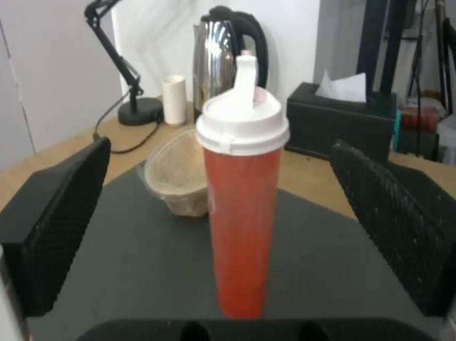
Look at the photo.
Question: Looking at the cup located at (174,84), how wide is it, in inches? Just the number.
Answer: 2.7

